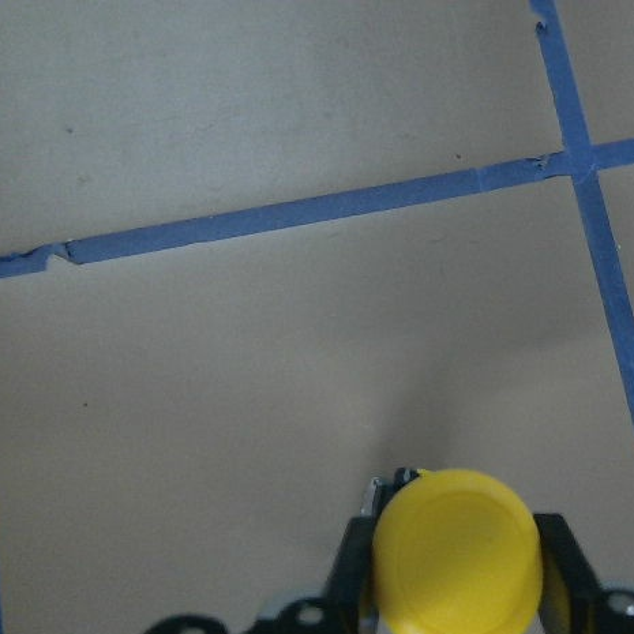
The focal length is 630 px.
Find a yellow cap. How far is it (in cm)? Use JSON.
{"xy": [456, 539], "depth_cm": 14.5}
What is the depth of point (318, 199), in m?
0.244
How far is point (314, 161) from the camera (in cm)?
24.7
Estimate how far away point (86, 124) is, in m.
0.250
